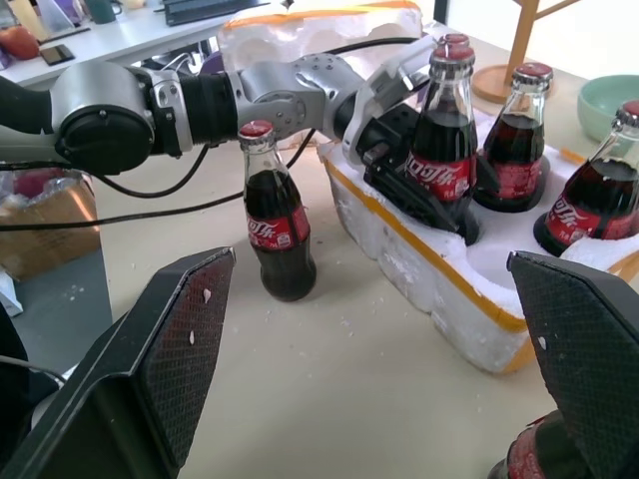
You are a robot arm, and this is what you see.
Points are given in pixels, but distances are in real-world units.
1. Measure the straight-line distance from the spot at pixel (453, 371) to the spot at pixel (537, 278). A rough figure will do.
Close to 10 in.
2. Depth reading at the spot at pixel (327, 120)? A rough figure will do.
Estimated at 13 in.
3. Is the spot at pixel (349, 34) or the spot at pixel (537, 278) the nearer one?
Looks like the spot at pixel (537, 278).
